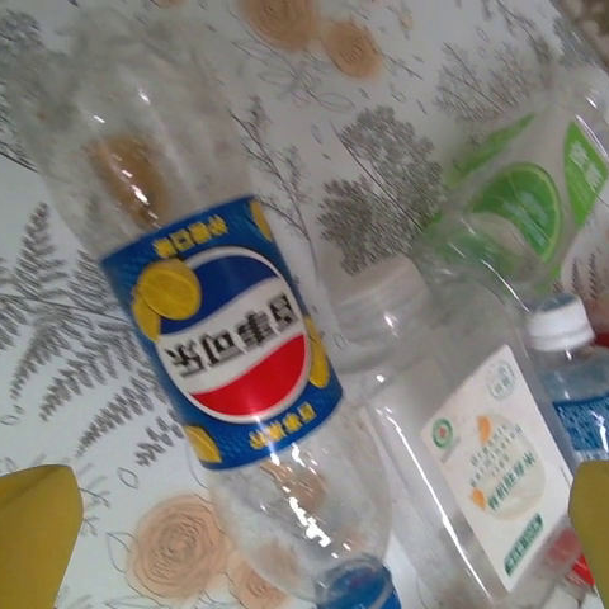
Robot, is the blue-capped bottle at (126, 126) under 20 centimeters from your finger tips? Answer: yep
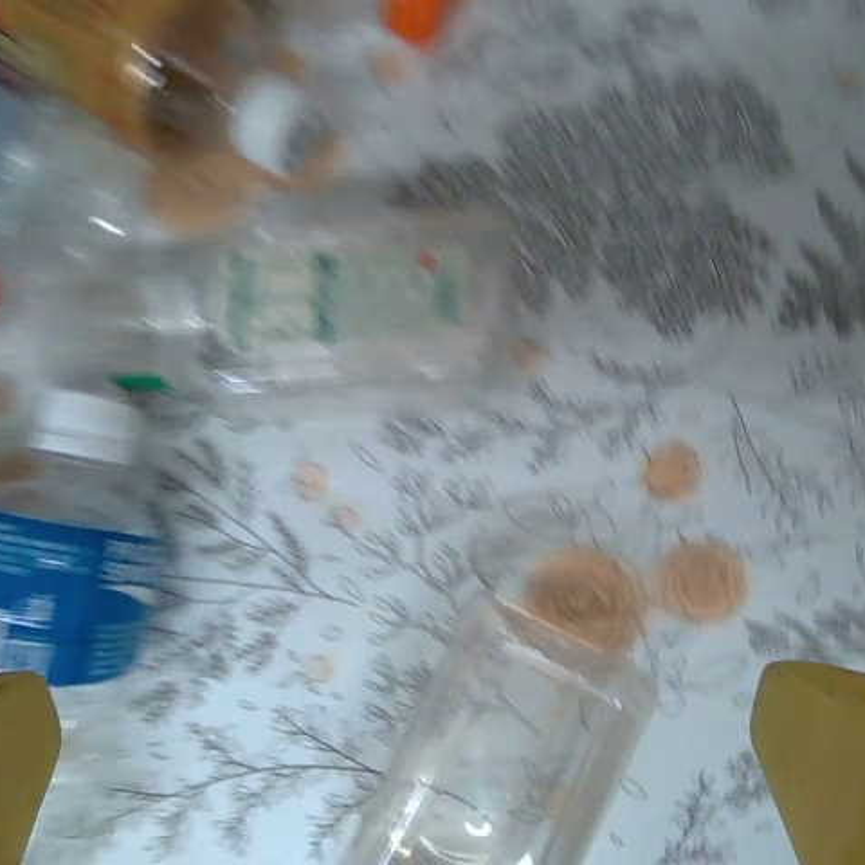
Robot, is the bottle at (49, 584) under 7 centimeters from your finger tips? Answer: nope
